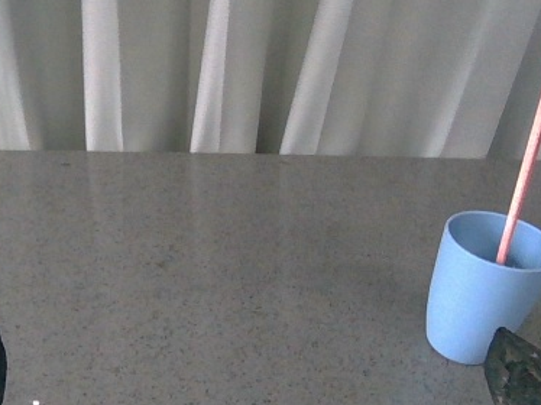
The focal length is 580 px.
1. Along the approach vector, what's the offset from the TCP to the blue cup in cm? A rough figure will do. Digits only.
25
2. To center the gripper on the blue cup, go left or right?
right
